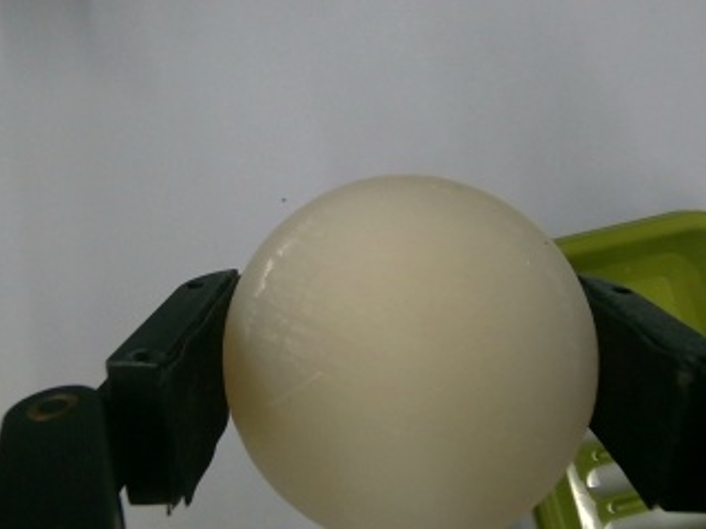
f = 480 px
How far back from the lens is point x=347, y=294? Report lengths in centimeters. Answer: 7.4 cm
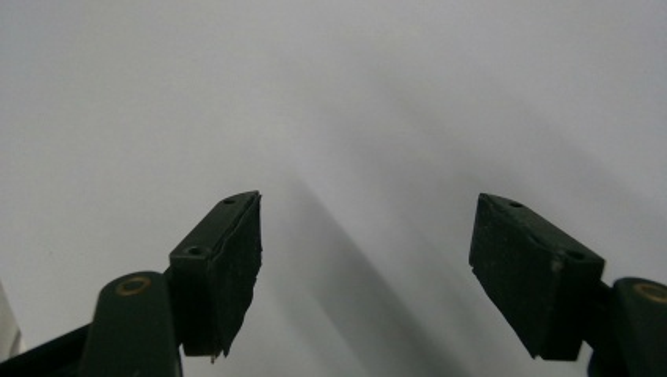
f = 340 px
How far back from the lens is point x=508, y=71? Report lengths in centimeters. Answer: 14.0 cm
